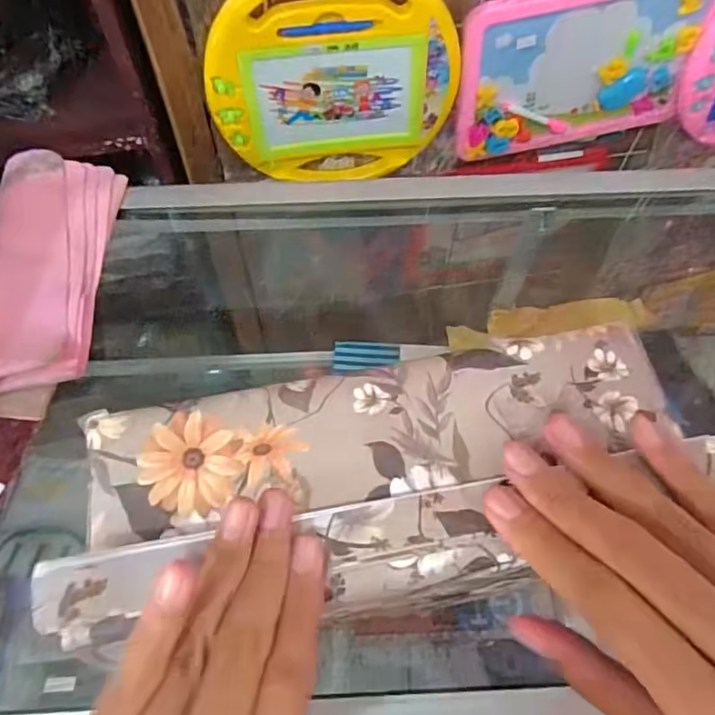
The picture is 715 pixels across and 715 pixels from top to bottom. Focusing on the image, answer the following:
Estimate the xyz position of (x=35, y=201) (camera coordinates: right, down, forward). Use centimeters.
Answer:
(-24.7, -12.0, 42.8)

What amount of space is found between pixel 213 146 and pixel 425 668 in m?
0.609

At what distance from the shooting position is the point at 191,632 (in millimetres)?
165

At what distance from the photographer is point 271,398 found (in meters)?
0.215

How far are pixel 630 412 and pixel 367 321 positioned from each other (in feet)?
2.595

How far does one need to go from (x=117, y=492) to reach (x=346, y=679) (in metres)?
0.295

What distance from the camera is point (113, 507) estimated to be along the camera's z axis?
196mm

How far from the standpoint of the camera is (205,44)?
57.6cm

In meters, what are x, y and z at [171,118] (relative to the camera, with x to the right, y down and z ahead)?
(-0.224, -0.288, 0.668)

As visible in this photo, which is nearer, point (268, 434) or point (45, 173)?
point (268, 434)

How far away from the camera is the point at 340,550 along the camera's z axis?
0.191 meters

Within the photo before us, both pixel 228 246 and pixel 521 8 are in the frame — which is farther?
pixel 228 246

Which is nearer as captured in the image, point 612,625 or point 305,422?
point 612,625

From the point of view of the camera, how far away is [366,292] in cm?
96.6

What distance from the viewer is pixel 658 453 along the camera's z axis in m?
0.195

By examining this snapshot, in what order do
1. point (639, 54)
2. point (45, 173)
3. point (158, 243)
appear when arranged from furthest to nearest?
point (158, 243), point (639, 54), point (45, 173)

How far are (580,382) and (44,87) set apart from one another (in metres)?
0.766

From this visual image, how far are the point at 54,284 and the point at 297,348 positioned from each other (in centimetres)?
64.3

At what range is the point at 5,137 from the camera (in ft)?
2.288

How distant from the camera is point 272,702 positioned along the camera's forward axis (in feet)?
0.519

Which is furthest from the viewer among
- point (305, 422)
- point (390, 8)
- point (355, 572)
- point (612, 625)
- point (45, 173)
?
point (390, 8)

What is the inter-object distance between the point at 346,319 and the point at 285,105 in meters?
0.423

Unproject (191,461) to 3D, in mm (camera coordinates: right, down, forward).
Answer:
(-59, 36, 203)
